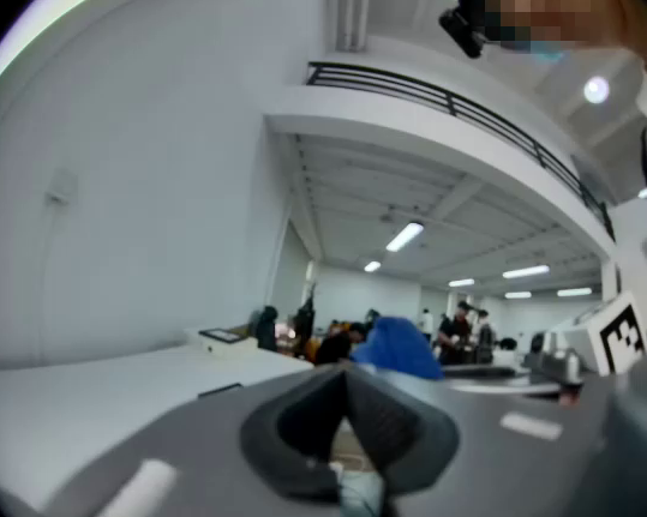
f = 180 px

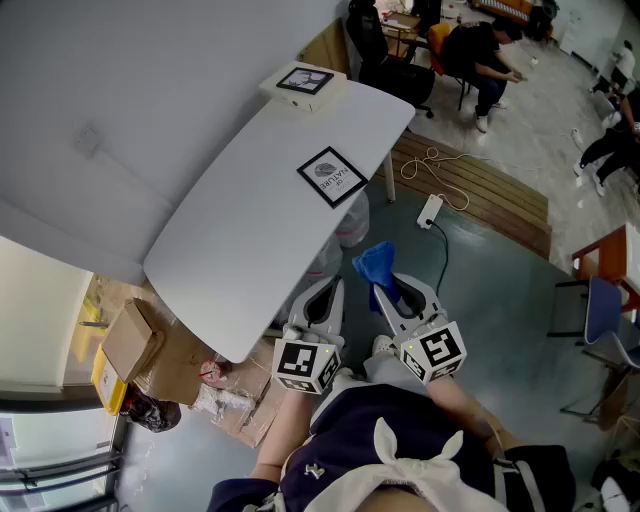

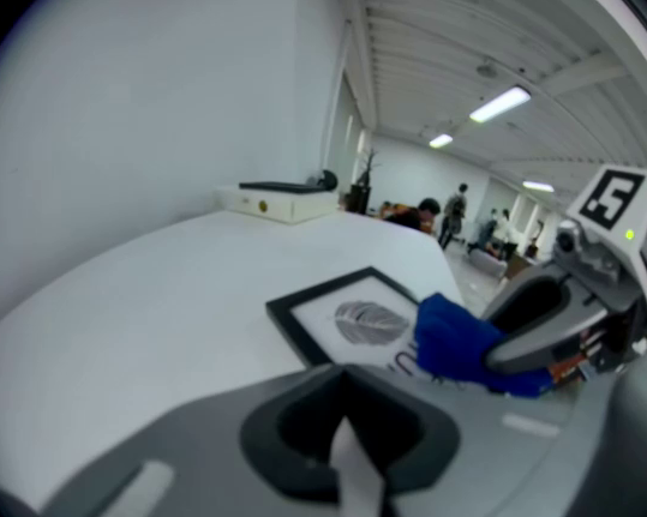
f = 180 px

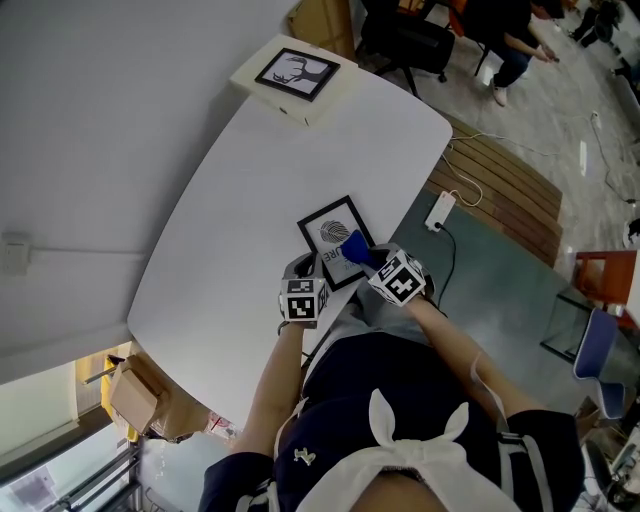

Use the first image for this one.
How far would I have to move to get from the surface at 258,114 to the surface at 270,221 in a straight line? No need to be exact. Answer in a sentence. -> The estimated distance from the surface at 270,221 to the surface at 258,114 is 3ft.
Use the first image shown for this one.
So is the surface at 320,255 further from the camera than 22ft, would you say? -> Nope
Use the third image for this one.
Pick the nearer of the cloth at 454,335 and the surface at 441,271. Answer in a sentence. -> Comparing the cloth at 454,335 and the surface at 441,271, the smaller distance from the camera belongs to the cloth at 454,335.
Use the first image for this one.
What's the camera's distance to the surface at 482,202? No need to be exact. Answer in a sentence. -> The scene depth at the surface at 482,202 is 6ft.
